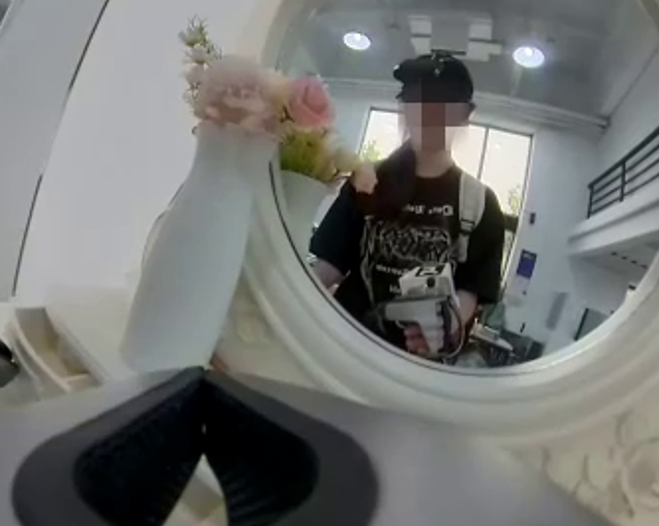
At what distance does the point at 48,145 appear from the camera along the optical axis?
0.571 meters

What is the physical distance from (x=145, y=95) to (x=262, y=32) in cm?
27.7

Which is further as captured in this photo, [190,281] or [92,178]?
[92,178]

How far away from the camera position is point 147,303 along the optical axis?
0.216 meters

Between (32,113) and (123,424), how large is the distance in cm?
99.5

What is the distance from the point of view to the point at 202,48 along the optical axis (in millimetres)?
212

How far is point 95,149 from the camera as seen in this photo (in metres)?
0.473

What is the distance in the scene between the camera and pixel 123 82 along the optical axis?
449 mm

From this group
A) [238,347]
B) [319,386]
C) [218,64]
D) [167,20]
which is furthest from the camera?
[167,20]

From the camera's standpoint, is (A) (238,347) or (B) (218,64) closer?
(B) (218,64)

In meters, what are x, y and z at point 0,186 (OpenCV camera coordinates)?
(-0.903, -0.203, 0.478)

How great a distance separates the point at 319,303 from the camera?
0.271 m

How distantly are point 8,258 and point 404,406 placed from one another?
1.076 meters

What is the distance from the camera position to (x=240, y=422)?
3.31 inches

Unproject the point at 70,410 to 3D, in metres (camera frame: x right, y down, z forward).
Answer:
(-0.065, 0.043, 0.056)

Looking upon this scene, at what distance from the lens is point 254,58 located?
0.296 metres

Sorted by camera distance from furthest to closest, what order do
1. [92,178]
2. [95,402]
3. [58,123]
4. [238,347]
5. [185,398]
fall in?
[58,123] > [92,178] > [238,347] > [185,398] > [95,402]

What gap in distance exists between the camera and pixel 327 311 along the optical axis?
0.269 m

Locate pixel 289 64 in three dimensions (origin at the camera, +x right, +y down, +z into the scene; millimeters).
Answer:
(-34, -248, 329)

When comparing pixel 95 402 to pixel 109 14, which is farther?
pixel 109 14

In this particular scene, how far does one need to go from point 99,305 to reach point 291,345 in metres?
0.241

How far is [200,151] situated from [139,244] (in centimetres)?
25.8

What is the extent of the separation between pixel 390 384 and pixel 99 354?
0.250m
